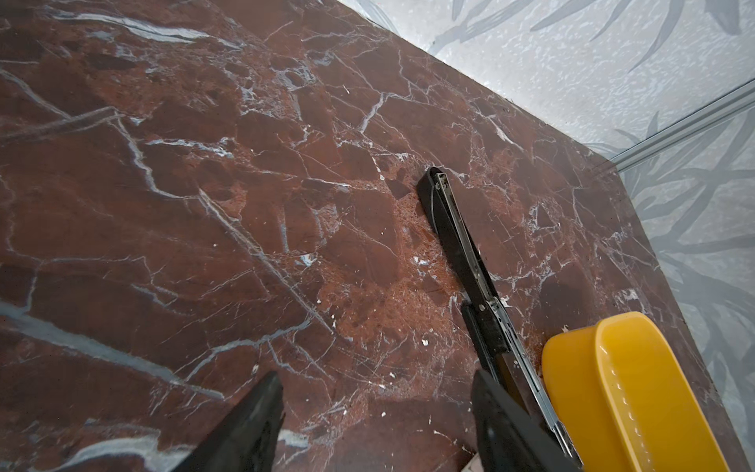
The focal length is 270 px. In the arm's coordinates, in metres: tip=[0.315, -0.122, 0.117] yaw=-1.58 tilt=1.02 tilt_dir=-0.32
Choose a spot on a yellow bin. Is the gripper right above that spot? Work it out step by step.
Yellow bin: pixel (625, 404)
Where the gripper would land: (302, 386)
Error right in the picture ≈ 0.395 m
Error up in the picture ≈ -0.022 m
Picture right, in the arm's axes = (cos(yaw), sin(yaw)) = (cos(-1.58), sin(-1.58)) = (-0.009, -1.000)
Picture up, in the arm's axes = (-sin(yaw), cos(yaw)) = (1.000, -0.009)
Move = error right × picture right + error up × picture up = 0.395 × (-0.009, -1.000) + (-0.022) × (1.000, -0.009) = (-0.026, -0.395) m
New position = tip + move = (0.315, -0.122) + (-0.026, -0.395) = (0.289, -0.517) m
Length of the move = √((-0.026)² + (-0.395)²) = 0.396 m
Lined up (within 0.02 m)? 0.396 ≥ 0.02, so no
